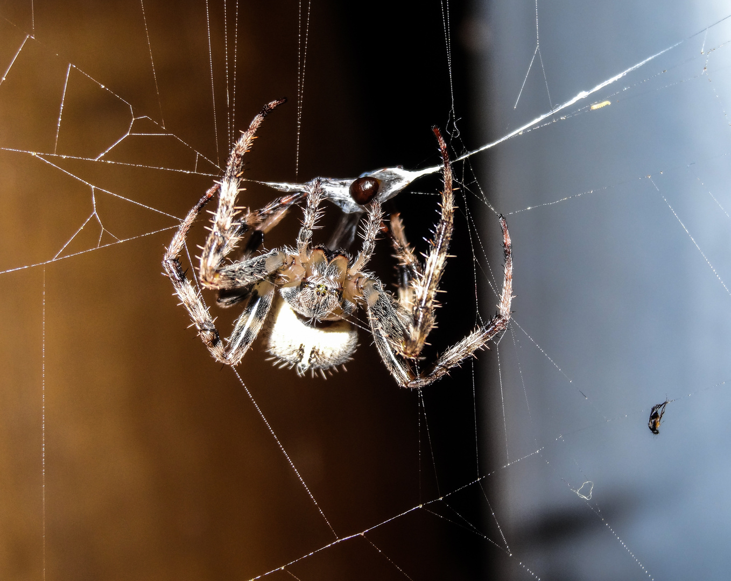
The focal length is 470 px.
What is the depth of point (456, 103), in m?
0.06
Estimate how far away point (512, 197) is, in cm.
5.9
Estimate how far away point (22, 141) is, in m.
0.03
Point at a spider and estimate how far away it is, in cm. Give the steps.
Pixel: (323, 282)
Endpoints: (168, 250), (507, 323)
Size in the image = √((507 - 168)² + (323 - 250)²) = 347 px
Real size ≈ 3.0 cm
Depth = focal length × real size / size in the image = 470 × 3.0 / 347 = 4.1 cm
